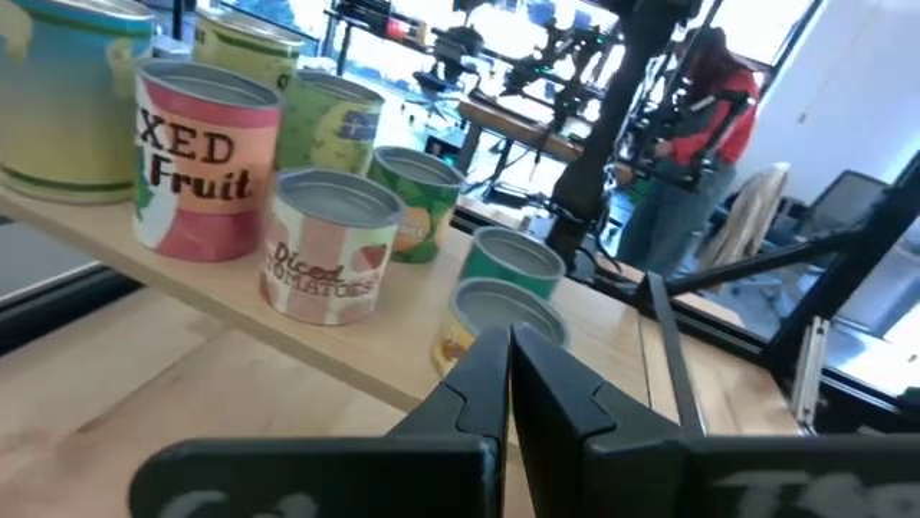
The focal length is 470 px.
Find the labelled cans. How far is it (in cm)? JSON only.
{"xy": [331, 236], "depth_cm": 20.7}
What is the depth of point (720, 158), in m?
1.962
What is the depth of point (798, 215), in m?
3.796
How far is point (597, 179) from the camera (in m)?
0.661
